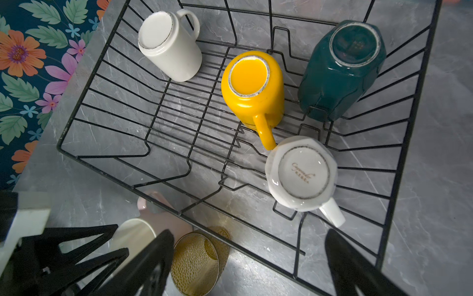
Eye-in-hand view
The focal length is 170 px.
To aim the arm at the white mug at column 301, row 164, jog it 5.2cm right and 0.2cm up.
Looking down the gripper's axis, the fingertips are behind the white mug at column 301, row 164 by 6.9cm.
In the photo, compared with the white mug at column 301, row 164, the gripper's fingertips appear lower.
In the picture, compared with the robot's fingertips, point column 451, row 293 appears lower.
